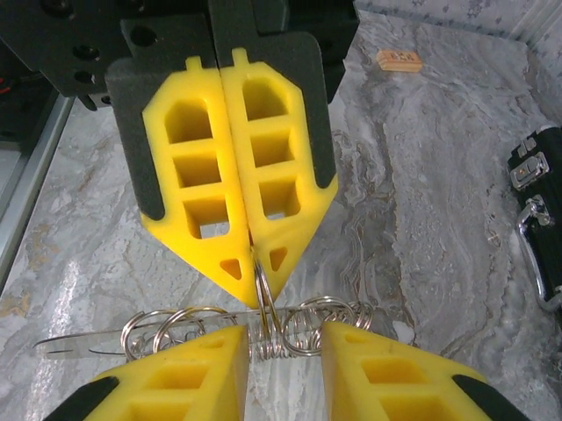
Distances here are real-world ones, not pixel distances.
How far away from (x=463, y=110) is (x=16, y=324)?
1.758 ft

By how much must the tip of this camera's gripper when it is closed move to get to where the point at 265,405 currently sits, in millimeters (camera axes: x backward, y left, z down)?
(-132, 12, 94)

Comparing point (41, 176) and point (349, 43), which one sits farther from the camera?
point (41, 176)

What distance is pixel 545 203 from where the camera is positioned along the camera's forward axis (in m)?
0.340

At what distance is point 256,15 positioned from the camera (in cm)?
8.4

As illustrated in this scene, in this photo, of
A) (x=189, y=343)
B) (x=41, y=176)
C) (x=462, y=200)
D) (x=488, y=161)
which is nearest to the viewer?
(x=189, y=343)

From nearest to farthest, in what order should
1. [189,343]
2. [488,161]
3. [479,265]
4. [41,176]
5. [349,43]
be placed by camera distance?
[189,343]
[349,43]
[41,176]
[479,265]
[488,161]

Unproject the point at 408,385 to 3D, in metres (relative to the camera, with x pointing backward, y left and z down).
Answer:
(-0.060, -0.022, 0.031)

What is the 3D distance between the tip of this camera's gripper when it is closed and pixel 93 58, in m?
0.095

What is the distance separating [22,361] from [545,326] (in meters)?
0.409

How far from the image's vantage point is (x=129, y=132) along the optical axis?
0.267ft

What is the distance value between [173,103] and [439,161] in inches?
15.01

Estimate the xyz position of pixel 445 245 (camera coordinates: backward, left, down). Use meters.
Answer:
(-0.333, -0.159, 0.034)

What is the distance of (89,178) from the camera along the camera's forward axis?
289 millimetres

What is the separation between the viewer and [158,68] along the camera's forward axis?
8.3cm

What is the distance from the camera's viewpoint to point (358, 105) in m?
0.424

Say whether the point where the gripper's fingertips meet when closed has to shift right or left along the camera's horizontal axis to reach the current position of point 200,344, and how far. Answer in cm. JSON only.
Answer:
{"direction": "left", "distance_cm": 2.0}

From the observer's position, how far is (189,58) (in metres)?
0.086

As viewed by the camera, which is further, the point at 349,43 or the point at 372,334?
the point at 349,43

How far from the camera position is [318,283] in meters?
0.282

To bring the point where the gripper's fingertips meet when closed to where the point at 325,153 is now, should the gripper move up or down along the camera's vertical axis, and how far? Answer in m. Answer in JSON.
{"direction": "up", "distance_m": 0.050}

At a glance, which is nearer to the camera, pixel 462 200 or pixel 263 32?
pixel 263 32

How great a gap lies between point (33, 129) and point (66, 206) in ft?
0.280

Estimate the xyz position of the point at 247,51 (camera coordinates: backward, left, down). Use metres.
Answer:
(-0.084, 0.009, -0.039)

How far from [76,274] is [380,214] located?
0.264m

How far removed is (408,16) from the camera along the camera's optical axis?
63.1 centimetres

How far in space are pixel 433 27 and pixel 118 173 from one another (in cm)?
58.0
